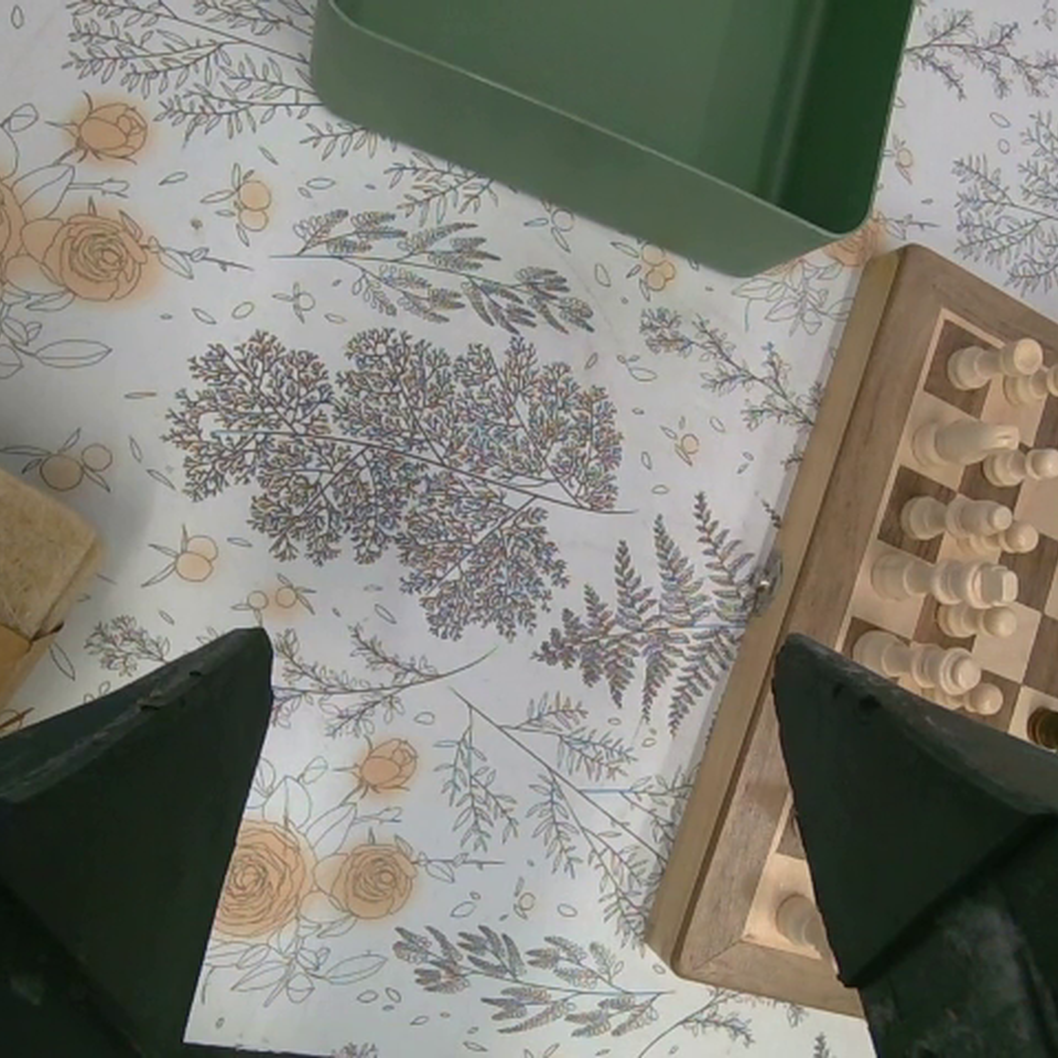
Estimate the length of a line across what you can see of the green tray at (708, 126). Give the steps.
True size ≈ 16.4 cm
Edge pixels: (393, 137), (882, 137)
Size in pixels = 882 - 393 = 489 px
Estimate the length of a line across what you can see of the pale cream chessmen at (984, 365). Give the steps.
True size ≈ 3.3 cm
Edge pixels: (948, 371), (1041, 358)
Size in pixels = sqrt((1041 - 948)^2 + (371 - 358)^2) = 94 px
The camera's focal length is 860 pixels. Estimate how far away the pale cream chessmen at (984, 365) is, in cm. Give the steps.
Depth = focal length * true size / size in pixels = 860 * 3.3 / 94 = 30.2 cm
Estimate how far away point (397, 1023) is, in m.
0.29
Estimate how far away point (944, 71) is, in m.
0.36
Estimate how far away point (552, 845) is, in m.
0.31
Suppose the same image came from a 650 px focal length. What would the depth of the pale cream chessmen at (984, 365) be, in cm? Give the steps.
Depth = focal length * true size / size in pixels = 650 * 3.3 / 94 = 22.8 cm
